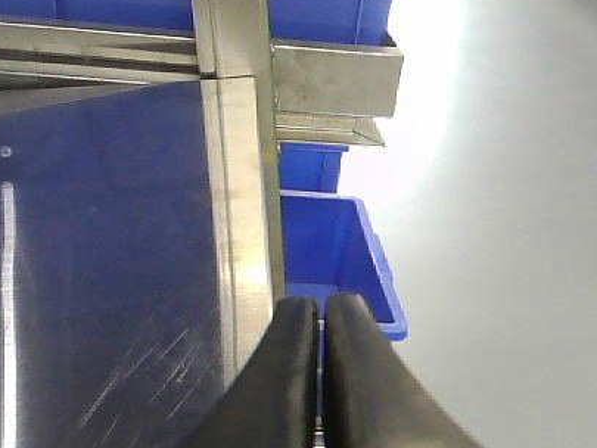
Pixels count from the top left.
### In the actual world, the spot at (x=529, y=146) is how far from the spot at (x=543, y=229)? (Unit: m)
~0.47 m

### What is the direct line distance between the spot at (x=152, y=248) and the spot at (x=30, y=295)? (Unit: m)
Looks like 0.07 m.

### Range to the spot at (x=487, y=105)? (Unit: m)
Roughly 2.50 m from the viewpoint.

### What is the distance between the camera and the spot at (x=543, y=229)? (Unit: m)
1.84 m from the camera.

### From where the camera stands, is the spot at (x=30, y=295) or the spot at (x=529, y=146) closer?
The spot at (x=30, y=295) is closer.

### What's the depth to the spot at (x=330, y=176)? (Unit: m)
Maybe 1.33 m.

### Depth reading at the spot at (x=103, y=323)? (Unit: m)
Around 0.36 m.

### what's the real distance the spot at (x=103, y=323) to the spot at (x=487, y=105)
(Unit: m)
About 2.31 m.

